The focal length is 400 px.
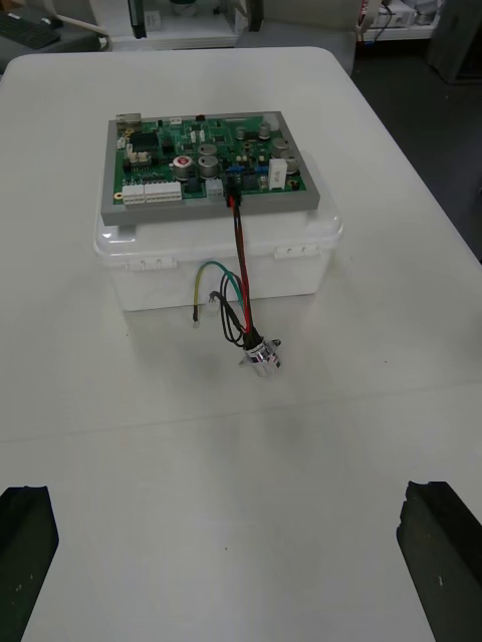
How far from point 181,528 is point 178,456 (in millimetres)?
59

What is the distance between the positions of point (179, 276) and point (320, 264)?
0.493 ft

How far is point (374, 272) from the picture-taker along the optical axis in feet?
1.664

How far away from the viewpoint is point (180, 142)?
0.401 meters

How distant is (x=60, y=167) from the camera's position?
619 millimetres

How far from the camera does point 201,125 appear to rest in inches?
16.56

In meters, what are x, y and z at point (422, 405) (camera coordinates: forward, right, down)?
(0.398, 0.187, 0.088)

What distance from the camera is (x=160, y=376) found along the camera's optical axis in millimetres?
407

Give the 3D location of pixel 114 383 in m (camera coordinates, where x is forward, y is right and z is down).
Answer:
(0.400, -0.125, 0.065)

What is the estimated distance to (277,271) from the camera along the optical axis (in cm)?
42.2

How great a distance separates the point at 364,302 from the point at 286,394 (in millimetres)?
161

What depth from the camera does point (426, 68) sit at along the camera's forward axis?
8.507 feet

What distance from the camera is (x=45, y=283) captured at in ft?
1.561

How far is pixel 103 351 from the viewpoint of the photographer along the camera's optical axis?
0.422 m

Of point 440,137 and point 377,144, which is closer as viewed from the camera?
point 377,144

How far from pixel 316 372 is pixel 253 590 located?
0.205 meters

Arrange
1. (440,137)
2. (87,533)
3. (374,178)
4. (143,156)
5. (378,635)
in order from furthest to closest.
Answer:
(440,137) → (374,178) → (143,156) → (87,533) → (378,635)

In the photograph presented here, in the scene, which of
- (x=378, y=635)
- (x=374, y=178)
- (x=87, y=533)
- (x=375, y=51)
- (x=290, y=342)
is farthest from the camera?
(x=375, y=51)

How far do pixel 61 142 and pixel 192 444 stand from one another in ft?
1.871

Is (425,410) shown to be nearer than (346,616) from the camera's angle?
No

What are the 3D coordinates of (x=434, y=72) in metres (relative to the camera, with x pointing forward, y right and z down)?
(2.571, 1.298, -1.634)

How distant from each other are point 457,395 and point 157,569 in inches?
12.95

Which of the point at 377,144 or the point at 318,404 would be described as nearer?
the point at 318,404
